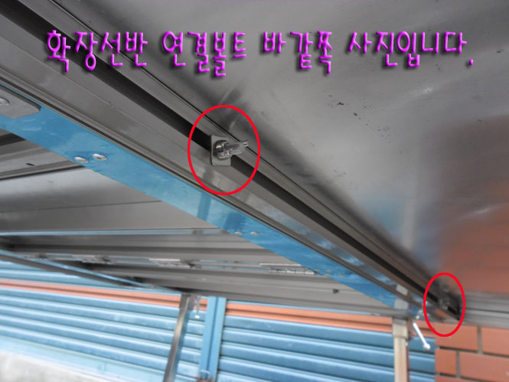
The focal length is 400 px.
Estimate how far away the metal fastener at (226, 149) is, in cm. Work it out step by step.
Edges: (210, 145), (248, 145)
Actual span ≈ 2.7 cm
Span in pixels = 248 - 210 = 38 px
Distance = focal length * actual span / span in pixels = 400 * 2.7 / 38 = 28.4 cm
